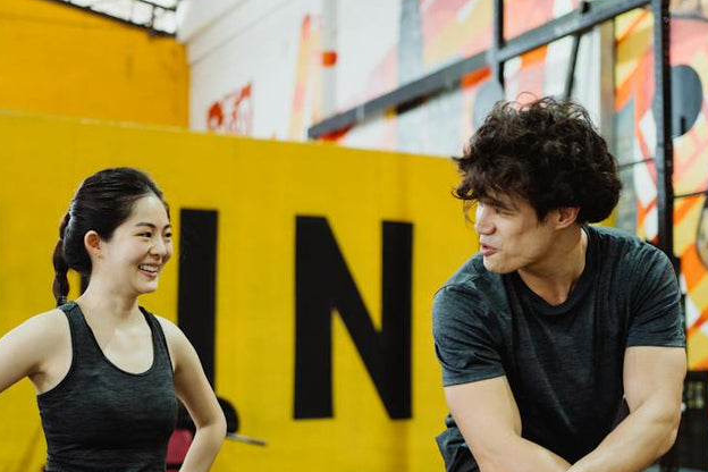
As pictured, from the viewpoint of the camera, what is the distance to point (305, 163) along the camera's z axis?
5960 mm

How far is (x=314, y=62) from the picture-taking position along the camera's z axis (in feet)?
35.6

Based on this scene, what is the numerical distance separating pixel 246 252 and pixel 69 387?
161 inches

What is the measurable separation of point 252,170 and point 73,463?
166 inches

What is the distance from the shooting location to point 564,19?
5.98 metres

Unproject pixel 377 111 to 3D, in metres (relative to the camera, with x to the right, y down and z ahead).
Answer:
(0.21, -1.11, 9.77)

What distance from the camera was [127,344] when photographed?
1.75 m

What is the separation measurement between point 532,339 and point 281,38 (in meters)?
10.3

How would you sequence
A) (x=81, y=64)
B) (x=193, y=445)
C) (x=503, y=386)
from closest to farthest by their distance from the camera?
(x=503, y=386) < (x=193, y=445) < (x=81, y=64)

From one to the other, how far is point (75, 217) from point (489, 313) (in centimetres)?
70

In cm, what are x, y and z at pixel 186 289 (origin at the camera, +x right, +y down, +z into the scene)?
(-86, 28, 558)

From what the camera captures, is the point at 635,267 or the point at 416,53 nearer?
the point at 635,267

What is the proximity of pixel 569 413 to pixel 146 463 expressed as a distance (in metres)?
0.68

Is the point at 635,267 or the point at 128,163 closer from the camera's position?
the point at 635,267

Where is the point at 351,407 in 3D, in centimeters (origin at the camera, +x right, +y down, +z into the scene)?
(-2, 94, 591)

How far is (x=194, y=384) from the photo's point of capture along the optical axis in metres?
1.91

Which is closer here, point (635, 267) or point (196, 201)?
point (635, 267)

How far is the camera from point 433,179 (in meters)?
6.32

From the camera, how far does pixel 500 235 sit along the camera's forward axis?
1.63 meters

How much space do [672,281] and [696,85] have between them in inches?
171

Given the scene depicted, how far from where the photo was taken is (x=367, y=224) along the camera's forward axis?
6059mm

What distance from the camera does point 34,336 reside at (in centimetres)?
165

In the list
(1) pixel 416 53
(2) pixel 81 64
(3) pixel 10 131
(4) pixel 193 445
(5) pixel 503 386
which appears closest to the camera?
(5) pixel 503 386
